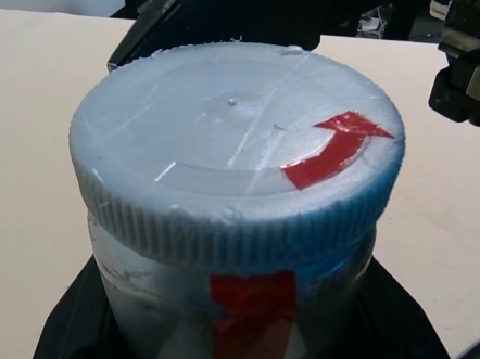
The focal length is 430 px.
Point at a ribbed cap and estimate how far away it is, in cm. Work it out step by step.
Location: (227, 157)
Opposite edges: (70, 142), (397, 172)
Size in pixels = √((397 − 70)² + (172 − 142)²) = 328 px
Physical size ≈ 5.2 cm
Depth = focal length × physical size ÷ size in pixels = 430 × 5.2 ÷ 328 = 6.8 cm
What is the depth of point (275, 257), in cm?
6.2
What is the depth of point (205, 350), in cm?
7.8
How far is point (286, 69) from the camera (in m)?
0.084
